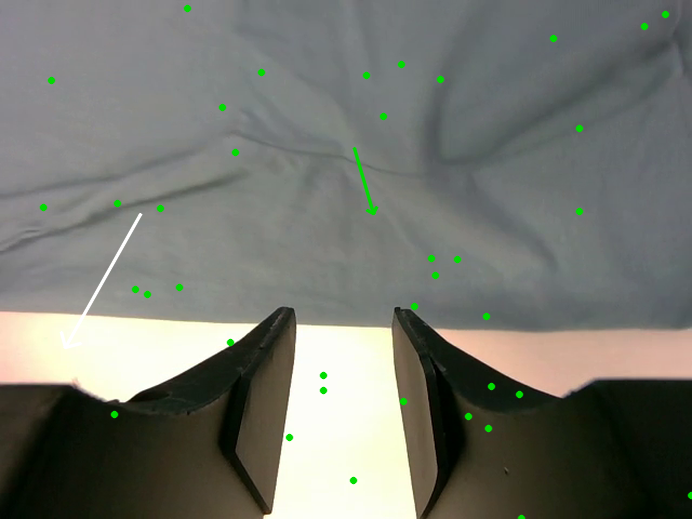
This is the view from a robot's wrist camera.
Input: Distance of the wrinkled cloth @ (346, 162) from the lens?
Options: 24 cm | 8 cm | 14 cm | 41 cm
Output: 24 cm
